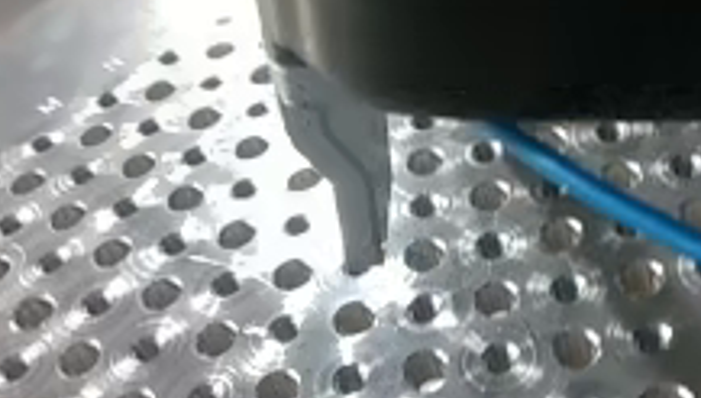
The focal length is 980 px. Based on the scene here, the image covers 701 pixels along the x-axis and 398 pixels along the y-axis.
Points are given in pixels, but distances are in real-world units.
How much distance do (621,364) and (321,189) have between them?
0.083m

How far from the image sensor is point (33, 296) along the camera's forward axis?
22.6 cm

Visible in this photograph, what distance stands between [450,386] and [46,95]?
155mm

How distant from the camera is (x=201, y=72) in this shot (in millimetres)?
270

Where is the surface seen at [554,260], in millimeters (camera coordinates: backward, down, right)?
(-192, 12, 40)

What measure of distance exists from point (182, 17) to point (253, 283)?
0.110 m

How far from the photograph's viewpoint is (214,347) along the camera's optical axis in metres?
0.201

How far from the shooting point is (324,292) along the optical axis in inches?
7.98

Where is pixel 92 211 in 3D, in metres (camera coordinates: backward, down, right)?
(-0.241, 0.003, -0.060)

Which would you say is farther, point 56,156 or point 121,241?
point 56,156

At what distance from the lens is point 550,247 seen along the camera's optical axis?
0.639 ft

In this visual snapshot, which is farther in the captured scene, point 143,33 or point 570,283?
point 143,33

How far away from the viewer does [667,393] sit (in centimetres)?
16.6

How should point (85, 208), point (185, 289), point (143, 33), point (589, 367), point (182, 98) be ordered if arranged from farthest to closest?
point (143, 33)
point (182, 98)
point (85, 208)
point (185, 289)
point (589, 367)

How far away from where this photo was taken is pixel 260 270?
0.697ft

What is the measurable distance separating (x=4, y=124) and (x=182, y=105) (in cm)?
5.0

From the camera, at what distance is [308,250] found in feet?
0.698

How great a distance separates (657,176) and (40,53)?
0.602 feet

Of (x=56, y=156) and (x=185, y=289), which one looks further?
(x=56, y=156)

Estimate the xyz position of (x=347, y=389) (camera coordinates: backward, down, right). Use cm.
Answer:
(-18.5, 3.5, 0.0)

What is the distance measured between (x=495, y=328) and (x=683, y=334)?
0.115ft

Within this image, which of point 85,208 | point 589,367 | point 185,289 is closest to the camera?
point 589,367

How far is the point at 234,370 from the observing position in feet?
0.641
